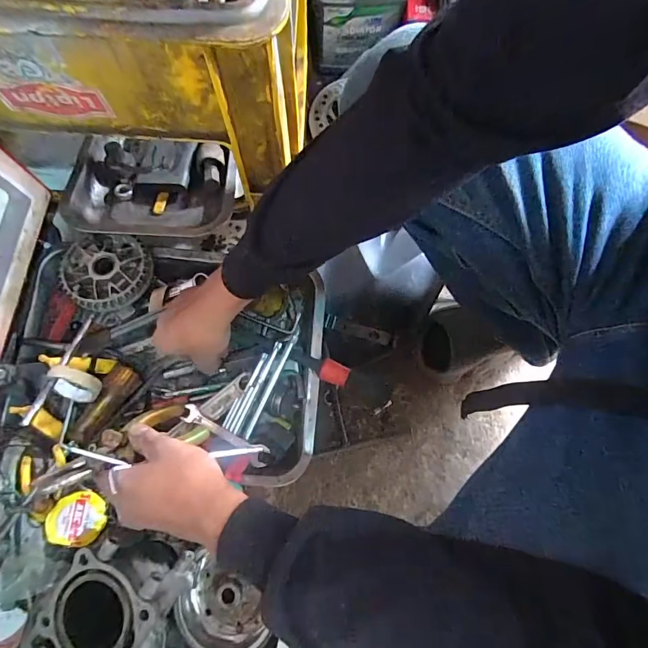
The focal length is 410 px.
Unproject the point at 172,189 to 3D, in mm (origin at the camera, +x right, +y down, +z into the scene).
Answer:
(-188, -167, 504)

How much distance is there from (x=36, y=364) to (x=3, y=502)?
0.473 feet

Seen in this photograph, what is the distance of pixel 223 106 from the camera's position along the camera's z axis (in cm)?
34.9

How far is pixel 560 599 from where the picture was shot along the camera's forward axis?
233 millimetres

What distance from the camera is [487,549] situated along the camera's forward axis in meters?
0.278

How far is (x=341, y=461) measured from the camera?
57.6 cm

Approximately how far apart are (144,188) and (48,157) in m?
0.177

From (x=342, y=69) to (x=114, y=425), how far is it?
0.679 m

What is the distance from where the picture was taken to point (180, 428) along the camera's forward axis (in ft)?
1.464

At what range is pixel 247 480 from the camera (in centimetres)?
43.5

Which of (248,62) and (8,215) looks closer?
(248,62)

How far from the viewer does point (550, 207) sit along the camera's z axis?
1.097ft

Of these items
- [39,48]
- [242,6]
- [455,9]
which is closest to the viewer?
[455,9]

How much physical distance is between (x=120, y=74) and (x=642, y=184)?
44.6 cm

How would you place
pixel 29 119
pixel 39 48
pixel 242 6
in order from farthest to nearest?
pixel 29 119
pixel 39 48
pixel 242 6

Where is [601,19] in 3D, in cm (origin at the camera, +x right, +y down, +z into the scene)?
(12.9, -14.2, 18.9)

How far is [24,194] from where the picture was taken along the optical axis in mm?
421

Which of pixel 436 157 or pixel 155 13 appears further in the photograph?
pixel 155 13

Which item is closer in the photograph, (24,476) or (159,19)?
(159,19)

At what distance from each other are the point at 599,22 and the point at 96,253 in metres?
0.479

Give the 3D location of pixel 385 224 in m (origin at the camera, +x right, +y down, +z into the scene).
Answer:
(0.046, -0.075, 0.304)

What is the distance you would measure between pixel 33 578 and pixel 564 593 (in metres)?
0.447

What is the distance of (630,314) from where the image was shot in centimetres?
33.5
